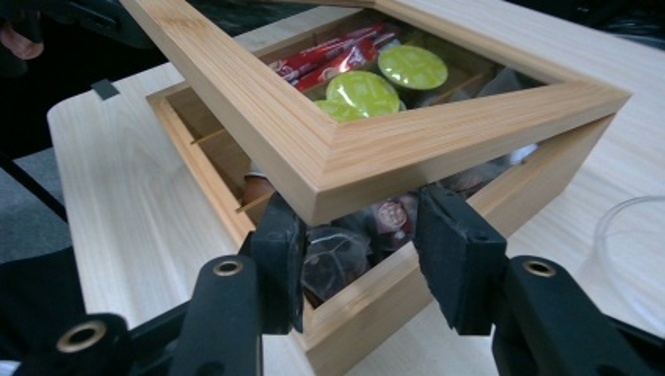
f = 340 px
* **3D distance between pixel (599, 242) and pixel (555, 169):** 8.6 cm.
* **greater camera distance (pixel (599, 242), pixel (507, 162)):** Pixel (507, 162).
* **pixel (494, 127) depth from viewpoint:** 13.3 cm.
* **nearer the camera, pixel (555, 169) or pixel (596, 166):** Pixel (555, 169).
* **depth of pixel (231, 206):** 18.1 cm.
* **range to pixel (358, 218):** 18.3 cm.
* **pixel (507, 162) / pixel (358, 218) distance:** 8.8 cm.
